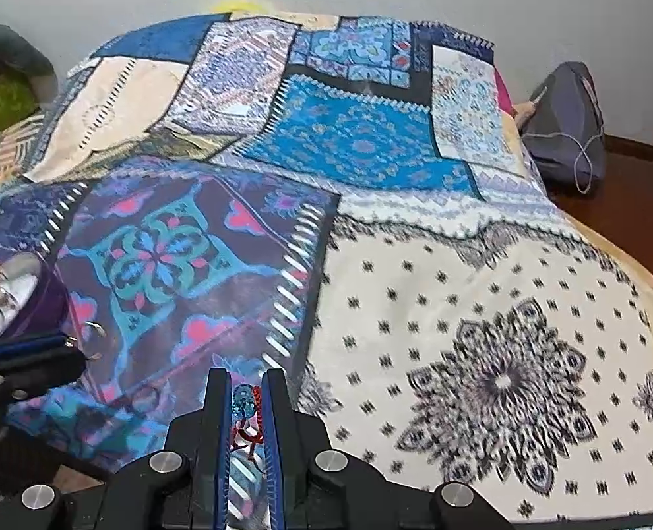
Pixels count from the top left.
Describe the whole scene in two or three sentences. A black gripper reaches over a large surface covered with a patchwork-print fabric in blue, purple, cream and black. Small red and blue-green items are visible between its jaws, and a purple container sits at the left edge. Behind the fabric are a pale wall and a grey bag resting near a reddish-brown floor.
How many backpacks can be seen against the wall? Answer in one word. One
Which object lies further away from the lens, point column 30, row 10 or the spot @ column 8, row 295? point column 30, row 10
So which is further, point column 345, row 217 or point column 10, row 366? point column 345, row 217
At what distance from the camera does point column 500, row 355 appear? 180 mm
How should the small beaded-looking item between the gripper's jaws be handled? Grip it gently, without crushing or tugging.
